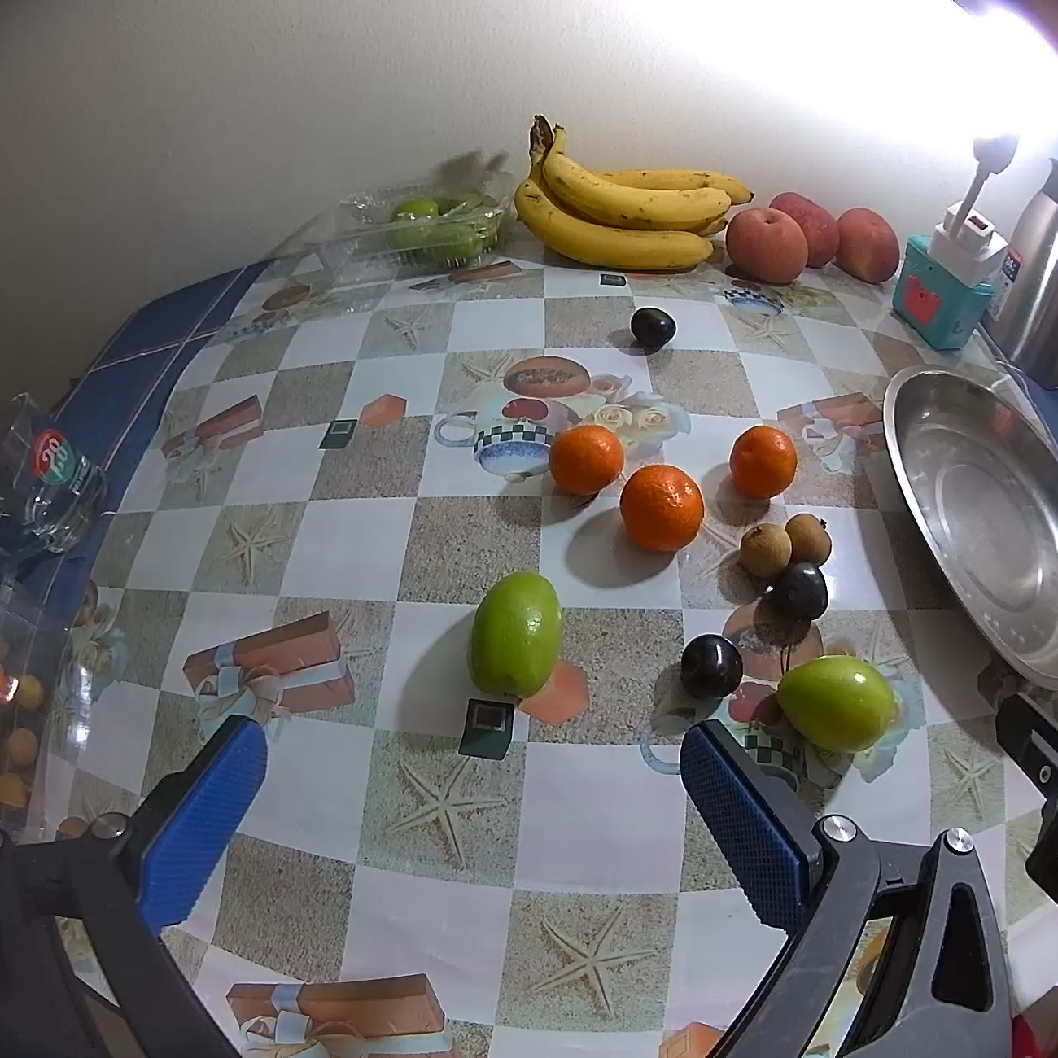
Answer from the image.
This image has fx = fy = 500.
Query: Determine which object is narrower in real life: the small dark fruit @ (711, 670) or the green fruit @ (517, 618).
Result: the small dark fruit
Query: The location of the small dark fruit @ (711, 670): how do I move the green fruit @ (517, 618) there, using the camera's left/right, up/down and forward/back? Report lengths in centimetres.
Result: right: 7.8 cm, down: 2.1 cm and back: 1.0 cm
